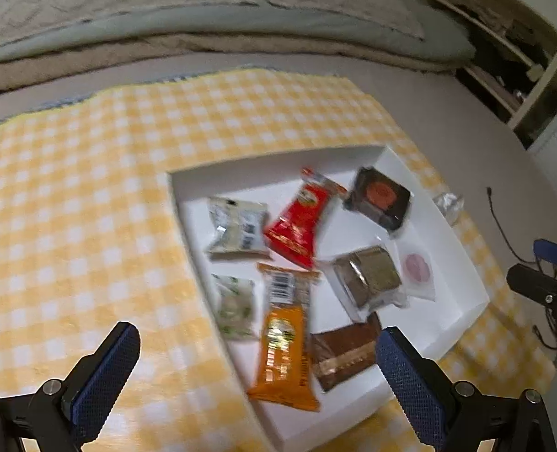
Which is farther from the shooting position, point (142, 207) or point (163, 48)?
point (163, 48)

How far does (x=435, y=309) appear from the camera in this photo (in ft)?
0.96

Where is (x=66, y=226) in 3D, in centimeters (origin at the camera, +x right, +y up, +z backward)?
(-22.5, 0.2, -25.0)

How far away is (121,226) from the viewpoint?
267 mm

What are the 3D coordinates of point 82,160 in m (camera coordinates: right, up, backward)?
(-0.243, 0.086, -0.294)

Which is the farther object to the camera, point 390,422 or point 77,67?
point 77,67

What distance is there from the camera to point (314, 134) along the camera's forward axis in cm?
38.9

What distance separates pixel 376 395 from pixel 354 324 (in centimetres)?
7.3

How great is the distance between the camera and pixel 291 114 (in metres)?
0.40

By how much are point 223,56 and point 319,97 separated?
0.23 meters

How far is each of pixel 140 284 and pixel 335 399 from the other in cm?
20.9

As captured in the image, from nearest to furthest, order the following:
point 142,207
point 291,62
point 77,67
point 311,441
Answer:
point 311,441 < point 142,207 < point 77,67 < point 291,62

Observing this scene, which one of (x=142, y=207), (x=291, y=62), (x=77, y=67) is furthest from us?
(x=291, y=62)

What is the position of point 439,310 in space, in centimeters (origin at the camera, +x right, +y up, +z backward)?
(19.2, -9.6, -29.2)

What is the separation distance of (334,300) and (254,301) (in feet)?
0.26

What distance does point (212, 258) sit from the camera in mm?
273

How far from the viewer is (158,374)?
0.21m

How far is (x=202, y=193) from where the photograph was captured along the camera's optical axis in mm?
305

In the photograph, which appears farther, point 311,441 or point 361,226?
point 361,226

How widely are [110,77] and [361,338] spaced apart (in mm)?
569

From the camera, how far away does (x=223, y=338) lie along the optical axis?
237mm

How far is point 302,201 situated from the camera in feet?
1.04

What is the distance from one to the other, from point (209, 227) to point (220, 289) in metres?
0.07
